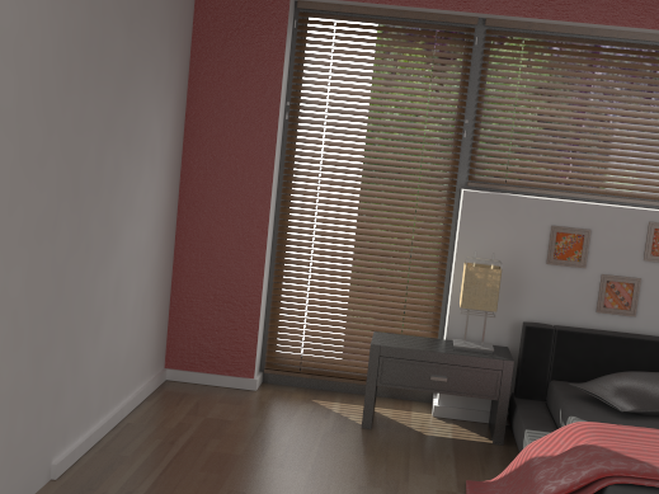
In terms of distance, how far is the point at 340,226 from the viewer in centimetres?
619

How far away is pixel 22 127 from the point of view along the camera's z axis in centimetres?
359

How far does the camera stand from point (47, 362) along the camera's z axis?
13.4 feet

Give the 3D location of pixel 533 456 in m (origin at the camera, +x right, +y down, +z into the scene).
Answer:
(0.83, 0.85, 4.54)

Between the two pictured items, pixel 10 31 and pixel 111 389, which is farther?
pixel 111 389

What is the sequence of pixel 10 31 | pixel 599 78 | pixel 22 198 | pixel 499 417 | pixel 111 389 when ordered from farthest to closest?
pixel 599 78 > pixel 499 417 > pixel 111 389 > pixel 22 198 > pixel 10 31

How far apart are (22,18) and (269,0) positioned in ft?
8.41

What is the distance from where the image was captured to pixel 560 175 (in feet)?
19.8

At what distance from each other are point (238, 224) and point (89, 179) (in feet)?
5.64

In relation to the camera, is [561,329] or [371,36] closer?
[561,329]

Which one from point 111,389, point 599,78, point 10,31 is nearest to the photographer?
point 10,31

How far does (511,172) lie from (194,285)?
1.82 metres

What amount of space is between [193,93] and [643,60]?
7.76 feet

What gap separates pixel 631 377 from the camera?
5173mm

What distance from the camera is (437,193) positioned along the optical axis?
6.12 metres

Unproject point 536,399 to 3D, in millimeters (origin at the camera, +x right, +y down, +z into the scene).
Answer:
(1052, 775, 5700)

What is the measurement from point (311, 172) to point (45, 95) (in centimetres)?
254

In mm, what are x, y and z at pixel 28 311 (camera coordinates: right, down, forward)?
(-1026, 221, 3823)

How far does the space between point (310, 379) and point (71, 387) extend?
82.2 inches

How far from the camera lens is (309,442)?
17.0 feet

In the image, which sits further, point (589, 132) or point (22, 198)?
point (589, 132)

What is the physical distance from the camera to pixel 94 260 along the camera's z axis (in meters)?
4.57

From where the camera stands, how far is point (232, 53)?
5.96 meters
